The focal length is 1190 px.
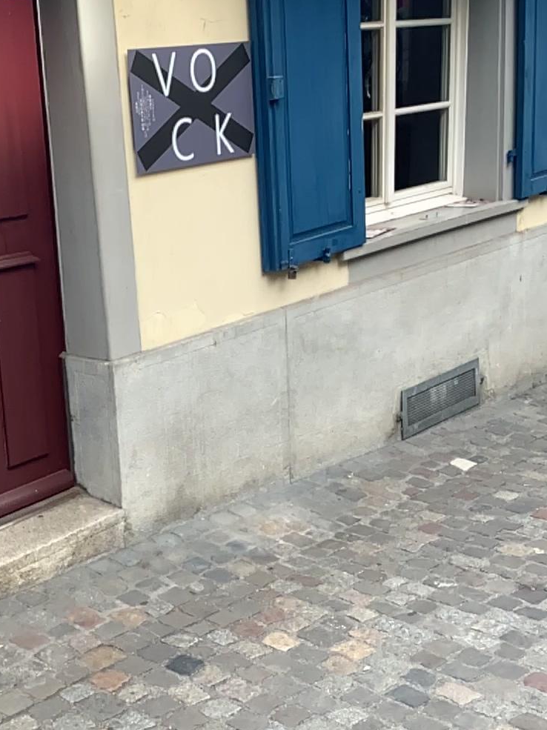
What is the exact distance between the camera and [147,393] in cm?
390

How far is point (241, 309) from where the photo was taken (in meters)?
4.26

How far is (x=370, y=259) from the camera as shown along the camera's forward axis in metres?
4.88

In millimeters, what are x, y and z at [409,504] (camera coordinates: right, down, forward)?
(497, 512, 4422)

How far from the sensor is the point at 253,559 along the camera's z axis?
385cm

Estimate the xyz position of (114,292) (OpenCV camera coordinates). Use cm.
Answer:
(-51, -23, 376)

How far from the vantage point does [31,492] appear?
388 centimetres

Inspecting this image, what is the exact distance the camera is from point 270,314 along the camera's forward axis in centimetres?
438

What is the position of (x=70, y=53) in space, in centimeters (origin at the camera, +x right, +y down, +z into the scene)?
(-63, -97, 365)

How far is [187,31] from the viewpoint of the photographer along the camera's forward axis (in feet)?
12.7

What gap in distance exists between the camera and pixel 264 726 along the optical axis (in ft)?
9.38

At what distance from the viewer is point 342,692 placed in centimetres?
302
